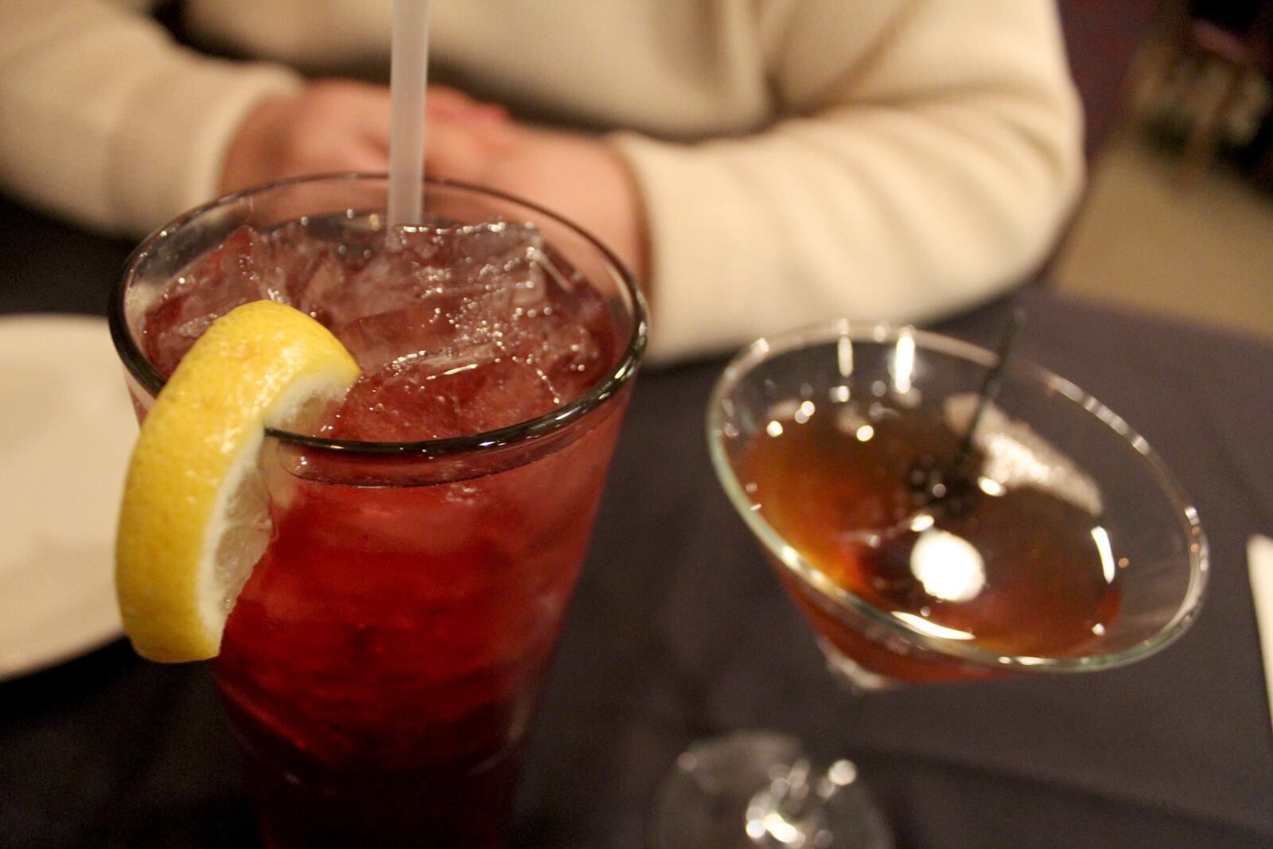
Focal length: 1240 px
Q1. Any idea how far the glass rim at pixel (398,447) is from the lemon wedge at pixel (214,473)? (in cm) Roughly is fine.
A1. 3 cm

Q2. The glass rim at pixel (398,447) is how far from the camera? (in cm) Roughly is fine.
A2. 19 cm

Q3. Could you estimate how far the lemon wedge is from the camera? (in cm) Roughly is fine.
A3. 18 cm

